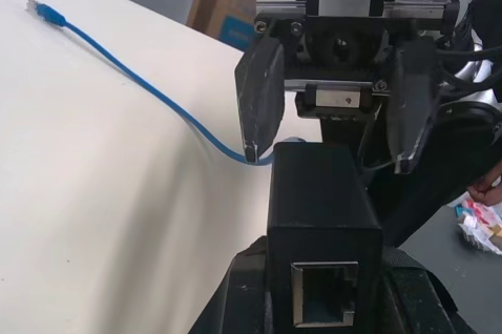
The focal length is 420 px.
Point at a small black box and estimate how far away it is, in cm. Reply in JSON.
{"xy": [323, 280], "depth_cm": 7.4}
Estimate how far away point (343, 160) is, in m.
0.100
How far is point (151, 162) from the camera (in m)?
0.294
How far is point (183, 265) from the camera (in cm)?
23.6
